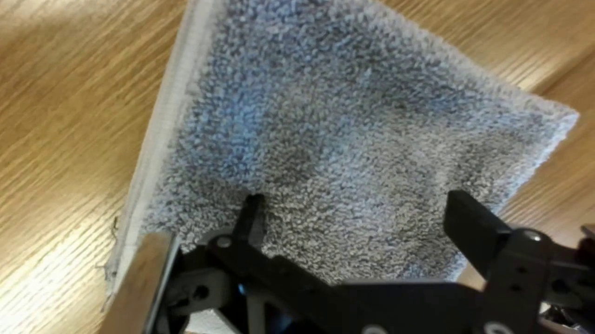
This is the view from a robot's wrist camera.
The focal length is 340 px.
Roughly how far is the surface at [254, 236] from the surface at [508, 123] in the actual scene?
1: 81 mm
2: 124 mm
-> 2
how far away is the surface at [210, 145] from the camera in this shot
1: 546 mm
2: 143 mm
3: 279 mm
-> 2
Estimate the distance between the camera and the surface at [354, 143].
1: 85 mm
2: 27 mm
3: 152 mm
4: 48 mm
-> 3
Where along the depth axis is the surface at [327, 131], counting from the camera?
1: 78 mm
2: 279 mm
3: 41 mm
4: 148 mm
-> 4
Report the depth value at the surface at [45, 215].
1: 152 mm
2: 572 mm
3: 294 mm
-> 1
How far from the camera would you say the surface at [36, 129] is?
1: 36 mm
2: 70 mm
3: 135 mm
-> 3
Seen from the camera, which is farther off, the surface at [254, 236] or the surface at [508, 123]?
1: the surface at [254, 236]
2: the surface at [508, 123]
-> 2
